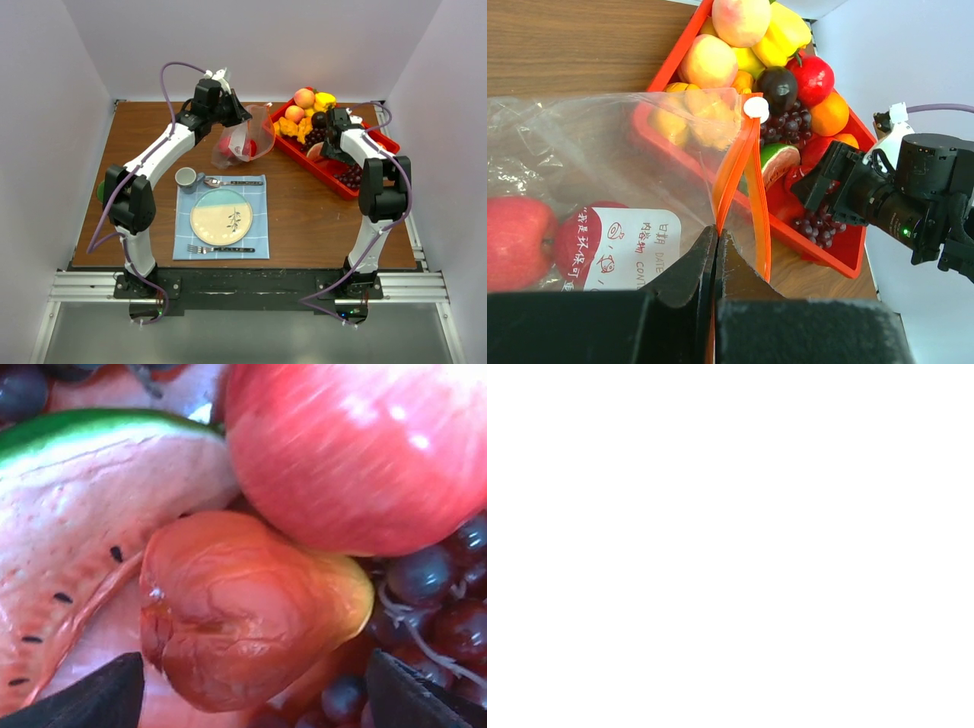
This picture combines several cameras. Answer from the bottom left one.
The sideways correction needed to align the end effector with the red apple @ <382, 417> is 28mm to the right.
The watermelon slice @ <18, 550> lies ahead of the gripper tips, along the gripper axis, by 14mm.
The left-right offset of the watermelon slice @ <18, 550> with respect to the end effector is 65mm to the left.
The axial distance from the jaws to the red apple @ <382, 417> is 14mm.
The small wrinkled reddish-brown fruit @ <236, 610> is at a depth of 121mm.
